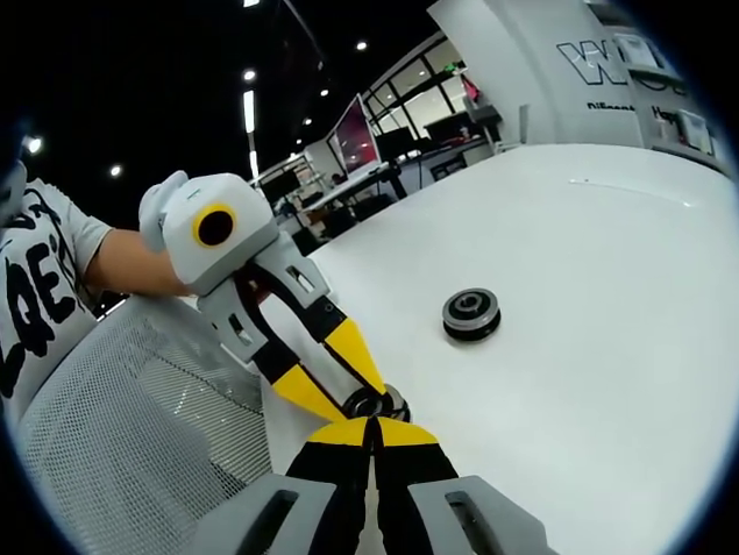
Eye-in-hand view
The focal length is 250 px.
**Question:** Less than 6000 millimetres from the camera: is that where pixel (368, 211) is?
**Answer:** yes

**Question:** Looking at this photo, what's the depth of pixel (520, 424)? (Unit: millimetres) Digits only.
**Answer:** 92

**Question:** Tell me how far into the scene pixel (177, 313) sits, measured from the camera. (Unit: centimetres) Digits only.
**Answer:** 23.4

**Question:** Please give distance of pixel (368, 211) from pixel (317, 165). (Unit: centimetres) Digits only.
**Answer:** 284.8

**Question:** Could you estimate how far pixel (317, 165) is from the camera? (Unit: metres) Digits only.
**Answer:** 4.525

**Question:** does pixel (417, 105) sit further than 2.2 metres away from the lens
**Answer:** yes

